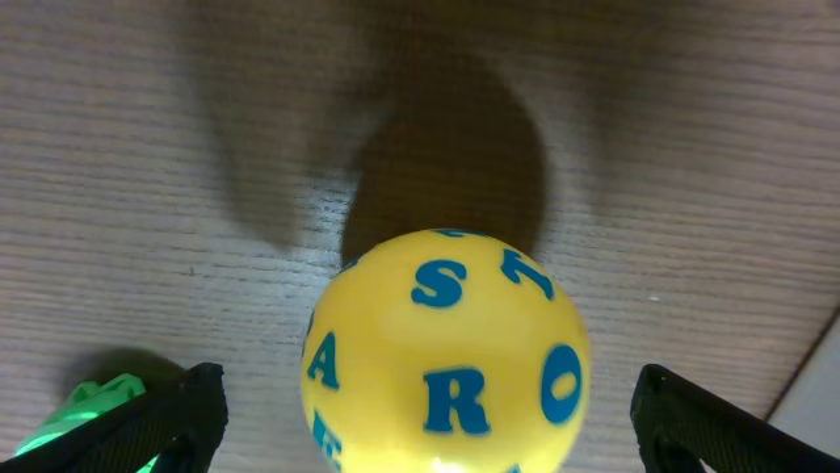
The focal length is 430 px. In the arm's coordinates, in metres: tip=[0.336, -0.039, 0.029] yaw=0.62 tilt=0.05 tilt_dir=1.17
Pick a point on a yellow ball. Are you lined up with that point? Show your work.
Yellow ball: at (444, 365)
Where the gripper would land: (414, 290)
Gap right in the picture ≈ 0.004 m
Gap up in the picture ≈ 0.021 m (as if seen from straight overhead; perspective puts the point's pixel below the landing spot)
Picture right, in the arm's axes = (cos(yaw), sin(yaw)) = (cos(0.62), sin(0.62)) = (0.814, 0.581)
Picture up, in the arm's axes = (-sin(yaw), cos(yaw)) = (-0.581, 0.814)
Move = gap right × picture right + gap up × picture up = 0.004 × (0.814, 0.581) + 0.021 × (-0.581, 0.814) = (-0.009, 0.019) m
Target = tip + move = (0.336, -0.039) + (-0.009, 0.019) = (0.327, -0.020) m
Length of the move = √((-0.009)² + 0.019²) = 0.021 m
Lined up (within 0.02 m)? 0.021 ≥ 0.02, so no
